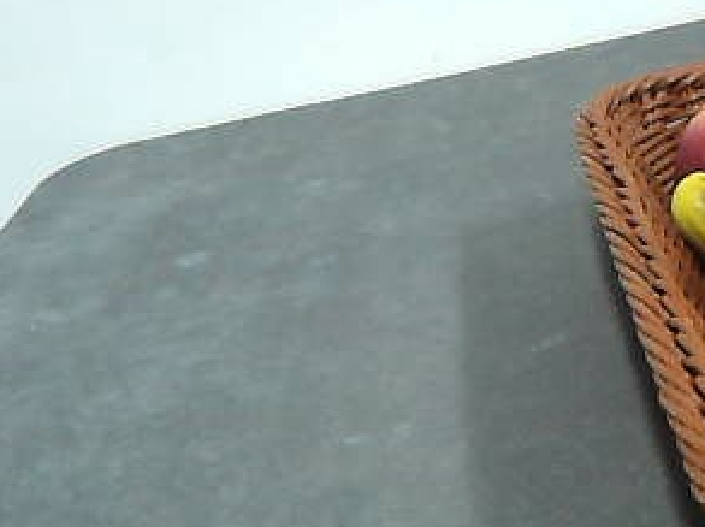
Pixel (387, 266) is 0.0in above the table.
